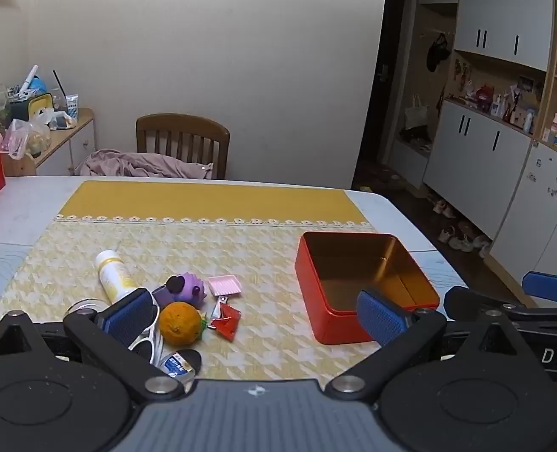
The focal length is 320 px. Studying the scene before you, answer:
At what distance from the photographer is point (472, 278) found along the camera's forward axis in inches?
72.67

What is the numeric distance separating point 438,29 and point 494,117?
4.470ft

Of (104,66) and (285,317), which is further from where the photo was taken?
(104,66)

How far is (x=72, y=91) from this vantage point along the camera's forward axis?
1098 mm

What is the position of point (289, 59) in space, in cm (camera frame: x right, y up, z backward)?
(5.6, 72.8, -126.5)

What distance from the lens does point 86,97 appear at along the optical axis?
113.5 centimetres

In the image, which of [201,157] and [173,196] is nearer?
[173,196]

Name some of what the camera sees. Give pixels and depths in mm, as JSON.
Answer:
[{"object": "yellow patterned mat", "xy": [182, 246], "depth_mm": 544}, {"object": "red packet", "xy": [228, 320], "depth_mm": 396}, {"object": "purple toy", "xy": [190, 288], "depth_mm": 400}, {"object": "pink tray", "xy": [224, 285], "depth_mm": 470}]

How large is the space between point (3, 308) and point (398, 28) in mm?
3597

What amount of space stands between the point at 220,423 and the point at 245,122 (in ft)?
4.679

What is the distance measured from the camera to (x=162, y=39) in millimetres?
1096

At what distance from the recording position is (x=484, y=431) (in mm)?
40

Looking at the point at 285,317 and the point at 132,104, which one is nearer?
the point at 285,317

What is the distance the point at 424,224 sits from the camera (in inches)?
94.60

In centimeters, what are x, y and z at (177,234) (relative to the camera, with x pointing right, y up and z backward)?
(-18.6, -1.7, -57.1)

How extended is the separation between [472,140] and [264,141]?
5.698 feet

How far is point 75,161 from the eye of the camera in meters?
1.014

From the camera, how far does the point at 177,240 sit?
55.8 cm
